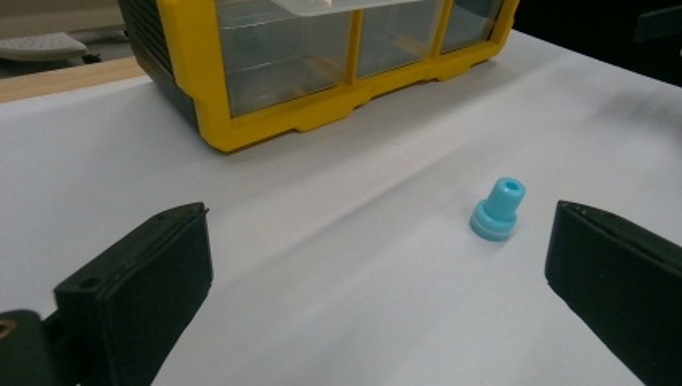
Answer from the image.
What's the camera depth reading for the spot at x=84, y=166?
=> Roughly 237 millimeters.
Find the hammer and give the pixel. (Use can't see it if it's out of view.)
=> can't see it
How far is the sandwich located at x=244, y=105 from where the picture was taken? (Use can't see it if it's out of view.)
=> can't see it
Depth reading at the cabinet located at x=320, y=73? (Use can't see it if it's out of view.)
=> The cabinet located at x=320, y=73 sits about 284 millimeters away.
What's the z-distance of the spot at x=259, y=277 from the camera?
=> 188 millimeters or so.
